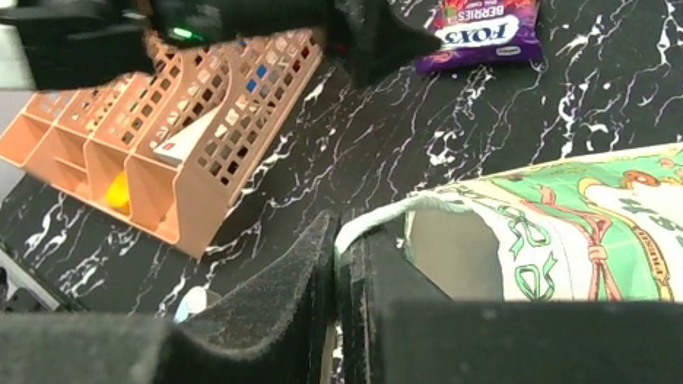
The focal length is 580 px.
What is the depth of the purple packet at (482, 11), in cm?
63.6
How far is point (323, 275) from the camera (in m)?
0.110
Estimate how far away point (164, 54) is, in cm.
71.0
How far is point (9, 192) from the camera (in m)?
0.827
